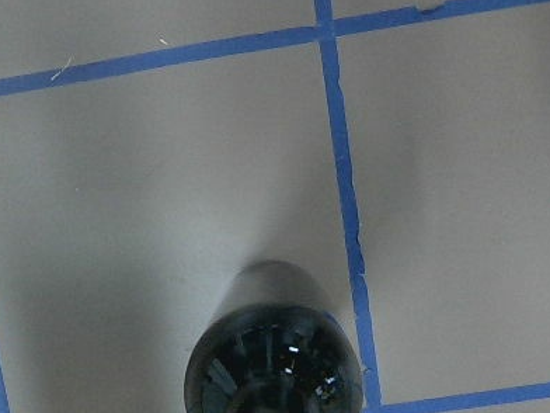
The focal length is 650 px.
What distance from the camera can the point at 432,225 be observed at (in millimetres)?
402

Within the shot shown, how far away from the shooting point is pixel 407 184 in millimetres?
401

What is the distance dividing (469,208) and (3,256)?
293mm

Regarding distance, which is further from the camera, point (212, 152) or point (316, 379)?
point (212, 152)

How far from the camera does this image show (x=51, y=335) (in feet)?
1.349

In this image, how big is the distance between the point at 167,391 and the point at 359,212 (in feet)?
0.552

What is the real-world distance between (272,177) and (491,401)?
0.199 metres

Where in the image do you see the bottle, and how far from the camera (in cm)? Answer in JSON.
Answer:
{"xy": [271, 395], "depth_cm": 22.0}

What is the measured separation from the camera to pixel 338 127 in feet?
1.310

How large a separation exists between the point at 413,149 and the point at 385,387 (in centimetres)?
15.0

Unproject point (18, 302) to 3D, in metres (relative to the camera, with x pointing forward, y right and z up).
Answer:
(0.410, -0.164, -0.062)

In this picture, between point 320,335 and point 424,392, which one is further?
point 424,392

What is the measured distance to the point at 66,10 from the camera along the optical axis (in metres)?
0.398

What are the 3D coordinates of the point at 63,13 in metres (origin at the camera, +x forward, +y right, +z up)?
(0.398, -0.127, 0.116)

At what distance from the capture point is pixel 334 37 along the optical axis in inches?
15.59

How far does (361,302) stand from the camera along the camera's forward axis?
406 mm

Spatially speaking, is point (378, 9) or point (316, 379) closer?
point (316, 379)

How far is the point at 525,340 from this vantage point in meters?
0.406
